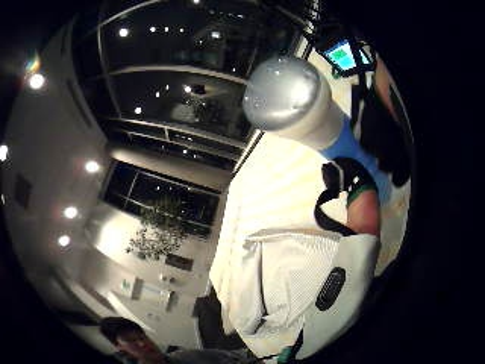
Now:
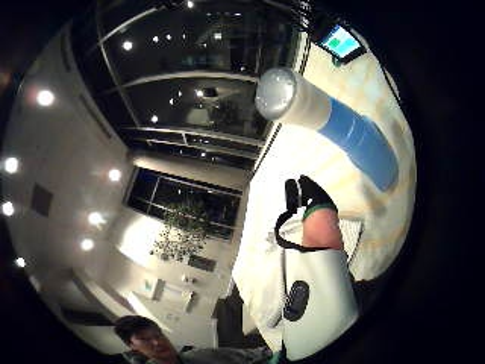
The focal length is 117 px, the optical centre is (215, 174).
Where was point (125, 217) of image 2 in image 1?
[101, 212]
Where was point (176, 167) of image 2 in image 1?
[155, 163]
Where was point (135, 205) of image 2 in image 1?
[112, 200]
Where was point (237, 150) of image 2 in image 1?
[218, 150]
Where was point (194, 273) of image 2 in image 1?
[172, 272]
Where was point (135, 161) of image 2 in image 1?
[114, 154]
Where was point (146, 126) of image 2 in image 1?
[129, 118]
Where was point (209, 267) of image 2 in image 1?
[187, 266]
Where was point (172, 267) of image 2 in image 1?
[149, 266]
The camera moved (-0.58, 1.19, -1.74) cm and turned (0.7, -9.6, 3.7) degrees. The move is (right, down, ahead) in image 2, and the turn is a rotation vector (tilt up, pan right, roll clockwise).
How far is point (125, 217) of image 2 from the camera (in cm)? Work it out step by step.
In image 1: (101, 212)
Lens distortion: too large to triangulate
Depth ≈ 290.6 cm
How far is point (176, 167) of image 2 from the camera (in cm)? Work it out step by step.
In image 1: (155, 163)
Lens distortion: small
With the camera's turn undone = (155, 163) rotated by (-0.7, 9.6, -3.7) degrees = (178, 168)
Parallax in x = 178 - 176 = 2 px, too small to triangulate
Depth ≈ 266.8 cm
